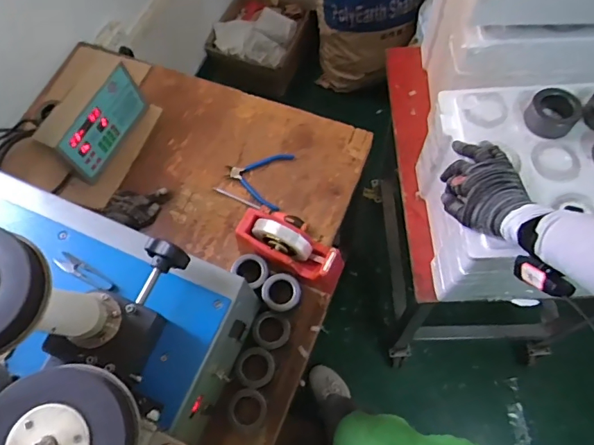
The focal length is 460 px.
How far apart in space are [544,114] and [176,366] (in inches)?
24.97

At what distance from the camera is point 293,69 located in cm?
191.7

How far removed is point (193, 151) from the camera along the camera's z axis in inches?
40.74

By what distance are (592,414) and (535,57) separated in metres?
1.21

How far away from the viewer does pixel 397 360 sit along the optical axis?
1.44 metres

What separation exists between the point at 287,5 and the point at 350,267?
104.7 centimetres

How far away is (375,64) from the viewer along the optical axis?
5.450 ft

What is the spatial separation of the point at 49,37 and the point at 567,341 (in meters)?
1.62

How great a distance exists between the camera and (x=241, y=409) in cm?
77.7

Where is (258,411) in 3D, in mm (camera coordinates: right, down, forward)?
(-65, 320, 780)

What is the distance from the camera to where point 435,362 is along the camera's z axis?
147.3 centimetres

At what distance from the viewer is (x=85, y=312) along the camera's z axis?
0.56 m

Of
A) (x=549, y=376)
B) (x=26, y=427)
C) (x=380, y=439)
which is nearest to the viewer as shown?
(x=26, y=427)

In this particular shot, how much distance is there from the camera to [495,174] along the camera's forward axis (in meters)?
0.60

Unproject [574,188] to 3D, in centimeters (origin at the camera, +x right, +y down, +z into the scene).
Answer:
(37.7, -4.7, 62.4)

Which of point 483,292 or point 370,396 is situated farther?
point 370,396

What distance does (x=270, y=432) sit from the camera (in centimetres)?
79.9

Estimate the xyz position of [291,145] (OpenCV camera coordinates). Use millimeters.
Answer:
(-13, -171, 1029)

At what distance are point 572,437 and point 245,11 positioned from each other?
6.207ft

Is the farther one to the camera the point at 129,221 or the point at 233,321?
the point at 129,221

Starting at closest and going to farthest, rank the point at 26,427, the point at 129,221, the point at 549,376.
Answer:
the point at 26,427, the point at 129,221, the point at 549,376

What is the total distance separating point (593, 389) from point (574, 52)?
1.08 m

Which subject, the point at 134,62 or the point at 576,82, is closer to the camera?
the point at 576,82
